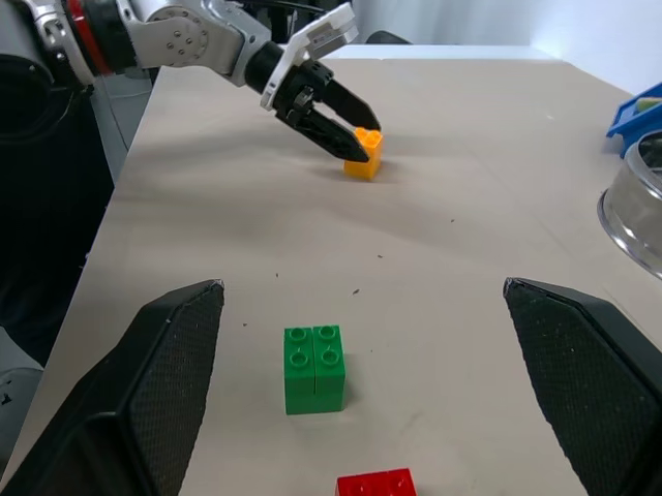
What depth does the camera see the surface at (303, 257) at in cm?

about 31.2 cm

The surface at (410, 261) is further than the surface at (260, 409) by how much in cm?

about 10.0 cm

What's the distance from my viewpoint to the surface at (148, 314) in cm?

about 7.4 cm

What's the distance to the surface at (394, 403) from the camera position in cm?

about 22.6 cm

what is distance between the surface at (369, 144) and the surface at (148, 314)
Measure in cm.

about 35.1 cm

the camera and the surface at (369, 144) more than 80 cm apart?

no

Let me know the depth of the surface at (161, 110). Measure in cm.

about 52.5 cm

